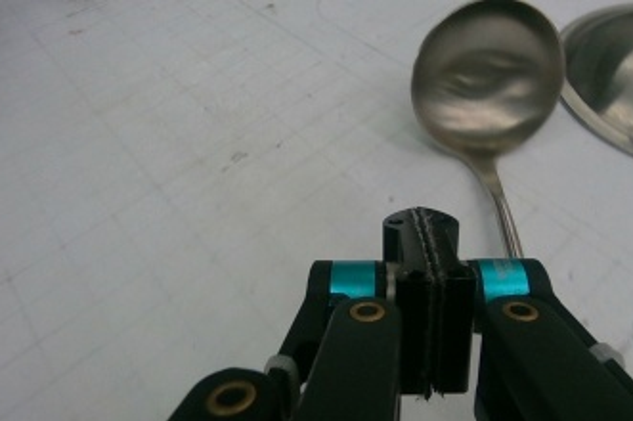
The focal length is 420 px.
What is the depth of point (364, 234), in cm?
18.2
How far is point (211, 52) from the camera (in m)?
0.266
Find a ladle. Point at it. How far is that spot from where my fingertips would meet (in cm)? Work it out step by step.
Where the fingertips would meet: at (407, 253), depth ≈ 11.2 cm
Ladle: at (488, 64), depth ≈ 18.1 cm
Ahead = object depth - fingertip depth = 18.1 - 11.2 = 6.9 cm
Right of the fingertips ≈ 4.1 cm
Down from the fingertips ≈ -7.8 cm
Straight-line distance = √(ahead² + right² + down²) = √(6.9² + 4.1² + (-7.8)²) = 11.2 cm
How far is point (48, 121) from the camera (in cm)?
23.7
